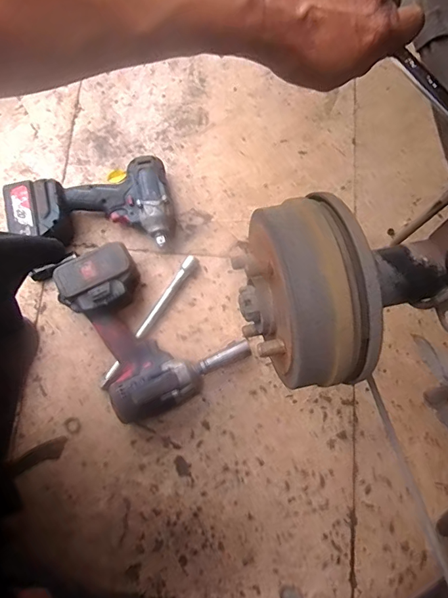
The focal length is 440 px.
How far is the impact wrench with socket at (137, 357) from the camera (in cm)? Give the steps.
Endpoints: (108, 243), (190, 399)
Physical span: about 26.0 cm
Apparent span = sqrt((190 - 108)^2 + (399 - 243)^2) = 176 px
Distance = focal length * physical span / apparent span = 440 * 26.0 / 176 = 65.0 cm
